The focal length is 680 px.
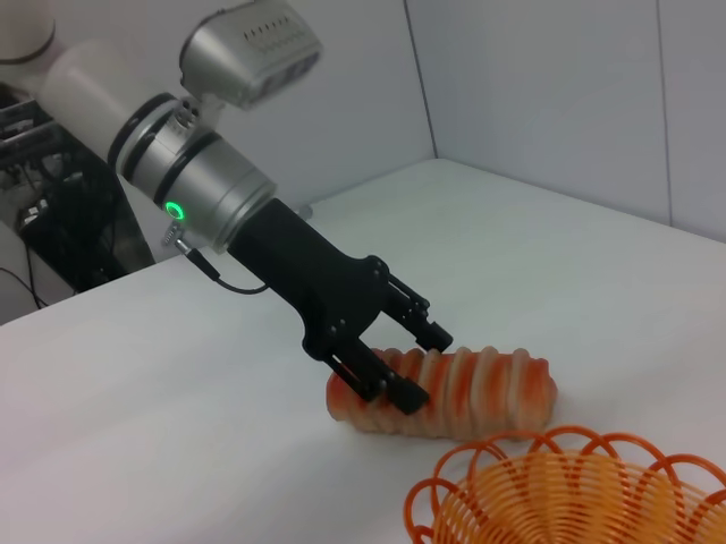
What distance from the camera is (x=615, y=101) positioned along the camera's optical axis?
0.615 meters

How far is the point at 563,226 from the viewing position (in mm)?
667

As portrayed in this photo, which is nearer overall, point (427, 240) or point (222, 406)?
point (222, 406)

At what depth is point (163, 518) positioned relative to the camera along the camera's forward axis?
1.414ft

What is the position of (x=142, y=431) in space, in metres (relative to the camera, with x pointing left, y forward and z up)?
(0.174, 0.528, -0.120)

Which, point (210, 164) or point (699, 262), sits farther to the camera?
point (699, 262)

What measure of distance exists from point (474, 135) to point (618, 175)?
9.96 inches

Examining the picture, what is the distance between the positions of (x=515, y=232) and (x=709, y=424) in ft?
1.069

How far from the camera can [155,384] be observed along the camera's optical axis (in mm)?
589

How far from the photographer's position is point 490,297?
57.5 centimetres

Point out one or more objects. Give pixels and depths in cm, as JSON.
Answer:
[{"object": "bread", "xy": [482, 380], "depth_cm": 41.1}]

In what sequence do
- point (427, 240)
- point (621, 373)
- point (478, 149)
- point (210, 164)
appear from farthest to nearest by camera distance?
point (478, 149) > point (427, 240) > point (621, 373) > point (210, 164)

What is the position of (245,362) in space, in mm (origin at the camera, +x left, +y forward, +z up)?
(106, 585, -75)

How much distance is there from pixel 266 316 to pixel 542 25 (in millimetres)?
385

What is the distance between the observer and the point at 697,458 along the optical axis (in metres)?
0.323

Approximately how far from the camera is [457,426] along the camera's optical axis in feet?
1.347

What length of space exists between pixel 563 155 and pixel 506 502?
0.461 metres

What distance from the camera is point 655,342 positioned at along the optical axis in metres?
0.463
